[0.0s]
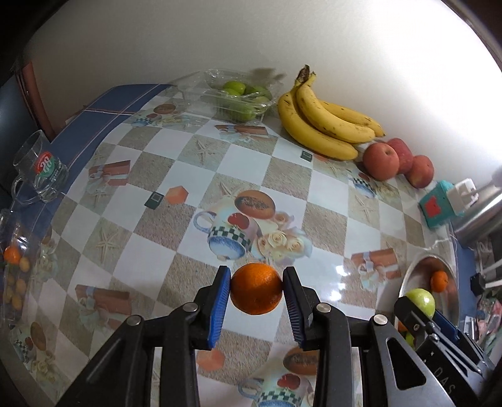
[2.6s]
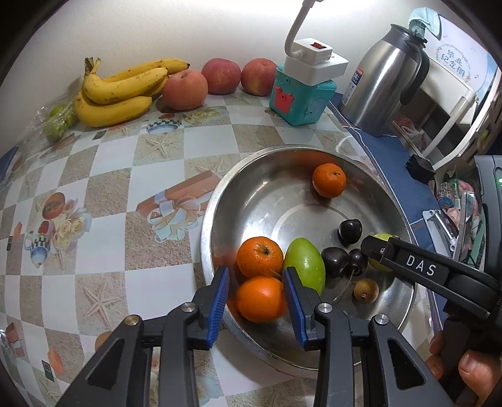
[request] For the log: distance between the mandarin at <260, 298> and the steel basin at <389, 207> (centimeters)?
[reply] 19.8
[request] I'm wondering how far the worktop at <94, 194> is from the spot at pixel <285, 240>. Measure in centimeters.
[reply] 22.4
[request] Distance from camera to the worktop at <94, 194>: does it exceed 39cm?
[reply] No
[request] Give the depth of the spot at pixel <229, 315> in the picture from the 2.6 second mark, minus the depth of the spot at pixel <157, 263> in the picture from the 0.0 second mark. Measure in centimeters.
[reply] -8.1
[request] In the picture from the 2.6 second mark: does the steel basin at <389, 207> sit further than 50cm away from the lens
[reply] No
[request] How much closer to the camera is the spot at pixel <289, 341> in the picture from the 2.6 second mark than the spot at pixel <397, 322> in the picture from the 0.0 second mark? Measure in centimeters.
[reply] 3.1
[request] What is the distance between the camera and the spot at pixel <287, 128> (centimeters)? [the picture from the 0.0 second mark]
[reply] 30.3
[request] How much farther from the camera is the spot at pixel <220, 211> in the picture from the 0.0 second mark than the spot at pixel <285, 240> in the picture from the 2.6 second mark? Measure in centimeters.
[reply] 5.3
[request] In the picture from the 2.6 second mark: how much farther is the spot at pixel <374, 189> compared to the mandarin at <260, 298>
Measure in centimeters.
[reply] 9.6
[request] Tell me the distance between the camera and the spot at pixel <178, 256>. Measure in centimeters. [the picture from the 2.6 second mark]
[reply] 15.9
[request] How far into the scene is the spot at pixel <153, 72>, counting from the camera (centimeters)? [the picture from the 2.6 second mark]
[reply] 20.1
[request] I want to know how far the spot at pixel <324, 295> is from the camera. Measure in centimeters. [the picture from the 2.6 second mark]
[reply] 16.4
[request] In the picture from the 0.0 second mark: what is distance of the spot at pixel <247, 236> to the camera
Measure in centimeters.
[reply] 22.8
